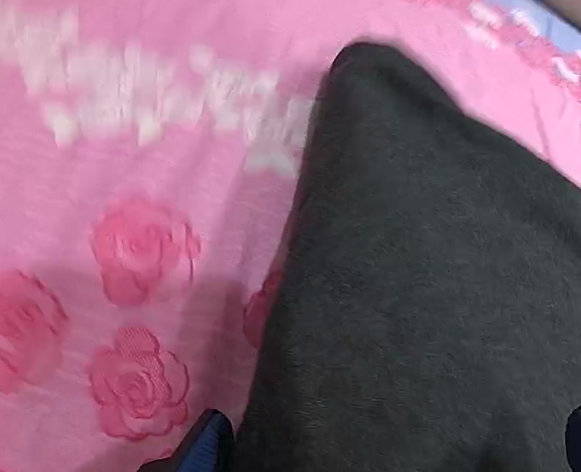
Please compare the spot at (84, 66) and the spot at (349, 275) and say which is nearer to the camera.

the spot at (349, 275)

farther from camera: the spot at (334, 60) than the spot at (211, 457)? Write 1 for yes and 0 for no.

1

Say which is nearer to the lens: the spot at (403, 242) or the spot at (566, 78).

the spot at (403, 242)

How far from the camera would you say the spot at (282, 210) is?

6.1 inches

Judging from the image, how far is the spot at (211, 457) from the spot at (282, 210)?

3.4 inches

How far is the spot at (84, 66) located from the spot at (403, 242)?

5.6 inches

